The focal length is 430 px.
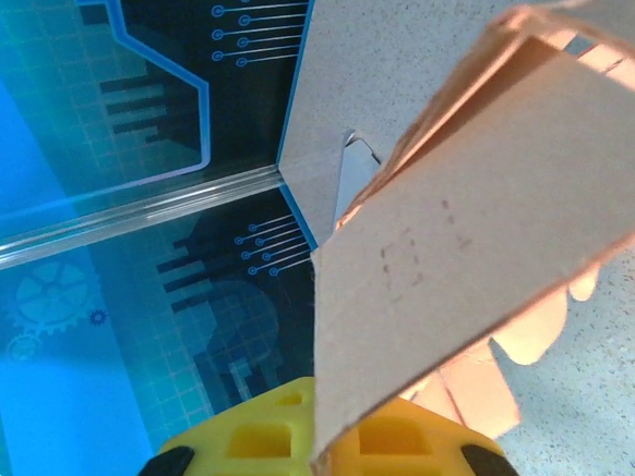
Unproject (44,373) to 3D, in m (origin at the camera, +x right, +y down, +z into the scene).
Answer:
(-0.461, 0.228, 0.714)

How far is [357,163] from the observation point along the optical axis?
0.59 metres

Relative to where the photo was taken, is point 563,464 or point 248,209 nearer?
point 563,464

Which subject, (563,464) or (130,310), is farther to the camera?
(130,310)

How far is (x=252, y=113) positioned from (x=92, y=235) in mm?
392

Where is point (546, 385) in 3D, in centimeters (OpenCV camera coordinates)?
(23.1, 14.9, 42.4)

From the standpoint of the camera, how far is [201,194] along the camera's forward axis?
2.970 ft

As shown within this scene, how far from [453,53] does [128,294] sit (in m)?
0.69

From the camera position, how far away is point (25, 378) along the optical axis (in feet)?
2.31

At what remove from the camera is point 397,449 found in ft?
0.23

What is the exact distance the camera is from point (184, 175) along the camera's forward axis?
0.85 meters

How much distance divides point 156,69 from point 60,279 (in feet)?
1.44

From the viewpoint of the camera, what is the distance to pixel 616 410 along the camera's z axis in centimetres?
36.0

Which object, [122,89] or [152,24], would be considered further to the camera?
[122,89]

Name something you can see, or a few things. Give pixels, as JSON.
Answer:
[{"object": "panel", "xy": [482, 303]}]

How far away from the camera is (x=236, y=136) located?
820 millimetres

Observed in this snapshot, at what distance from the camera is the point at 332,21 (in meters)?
0.56

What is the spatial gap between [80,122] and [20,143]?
0.09 m
